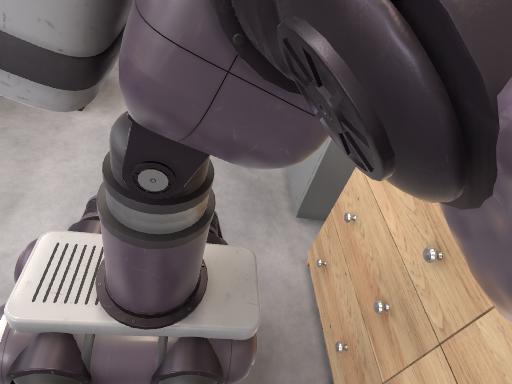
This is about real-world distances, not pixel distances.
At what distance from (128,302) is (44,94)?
0.396 m

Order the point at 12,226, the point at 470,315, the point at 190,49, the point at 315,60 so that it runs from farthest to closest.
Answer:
the point at 12,226 > the point at 470,315 > the point at 190,49 > the point at 315,60

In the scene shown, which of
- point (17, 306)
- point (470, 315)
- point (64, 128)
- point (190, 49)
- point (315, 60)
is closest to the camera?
point (315, 60)

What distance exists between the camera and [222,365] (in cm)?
61.2

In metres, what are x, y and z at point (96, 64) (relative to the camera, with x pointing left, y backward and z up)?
(0.115, -0.246, 0.092)

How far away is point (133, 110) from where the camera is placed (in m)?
0.250

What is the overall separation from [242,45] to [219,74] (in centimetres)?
3.7

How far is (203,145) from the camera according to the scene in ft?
0.900

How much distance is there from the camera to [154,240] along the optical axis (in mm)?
434

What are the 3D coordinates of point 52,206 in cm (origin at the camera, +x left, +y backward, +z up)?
(84.0, -141.0, -6.0)

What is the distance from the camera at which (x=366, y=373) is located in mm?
930

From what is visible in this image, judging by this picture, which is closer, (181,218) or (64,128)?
(181,218)

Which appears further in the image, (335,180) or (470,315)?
(335,180)

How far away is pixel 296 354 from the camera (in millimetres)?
1206

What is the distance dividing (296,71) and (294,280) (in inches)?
54.01

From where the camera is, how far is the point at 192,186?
0.424m

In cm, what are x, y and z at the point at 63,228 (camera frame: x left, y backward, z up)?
(76.0, -134.8, -14.4)

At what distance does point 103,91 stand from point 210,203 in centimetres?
191.7

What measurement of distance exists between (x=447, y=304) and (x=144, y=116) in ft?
2.297

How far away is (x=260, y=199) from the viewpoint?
1.731 m

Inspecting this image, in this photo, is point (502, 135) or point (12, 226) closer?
point (502, 135)

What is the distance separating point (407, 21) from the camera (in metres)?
0.071

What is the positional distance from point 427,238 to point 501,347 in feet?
0.827
